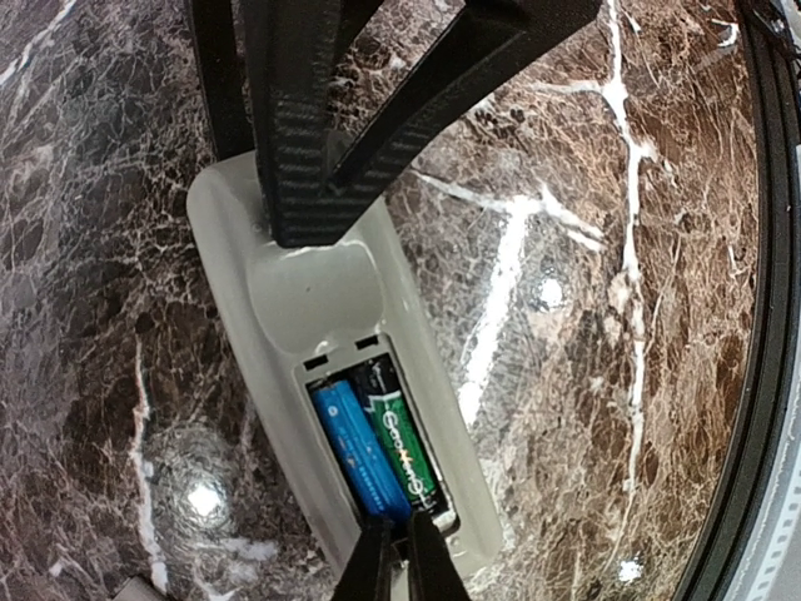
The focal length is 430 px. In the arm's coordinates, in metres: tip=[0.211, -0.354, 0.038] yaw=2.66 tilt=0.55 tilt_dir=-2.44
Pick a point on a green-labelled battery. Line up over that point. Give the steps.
Green-labelled battery: at (373, 378)
Where the gripper would land: (379, 493)
Error right in the image ≈ -0.004 m
Error up in the image ≈ 0.036 m
Image right, in the arm's axes = (cos(yaw), sin(yaw)) = (cos(2.66), sin(2.66)) = (-0.886, 0.463)
Image up, in the arm's axes = (-sin(yaw), cos(yaw)) = (-0.463, -0.886)
Move = error right * image right + error up * image up = -0.004 * (-0.886, 0.463) + 0.036 * (-0.463, -0.886) = (-0.013, -0.034) m
New position = tip + move = (0.211, -0.354) + (-0.013, -0.034) = (0.198, -0.388) m
Length of the move = sqrt((-0.013)^2 + (-0.034)^2) = 0.036 m
Lined up before moving (within 0.02 m)? 0.036 >= 0.02, so no
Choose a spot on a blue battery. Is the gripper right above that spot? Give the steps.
Blue battery: at (352, 437)
Where the gripper would land: (379, 493)
Error right in the image ≈ -0.010 m
Error up in the image ≈ 0.023 m
Image right, in the arm's axes = (cos(yaw), sin(yaw)) = (cos(2.66), sin(2.66)) = (-0.886, 0.463)
Image up, in the arm's axes = (-sin(yaw), cos(yaw)) = (-0.463, -0.886)
Move = error right * image right + error up * image up = -0.010 * (-0.886, 0.463) + 0.023 * (-0.463, -0.886) = (-0.002, -0.025) m
New position = tip + move = (0.211, -0.354) + (-0.002, -0.025) = (0.209, -0.379) m
Length of the move = sqrt((-0.002)^2 + (-0.025)^2) = 0.025 m
Lined up (within 0.02 m)? 0.025 >= 0.02, so no
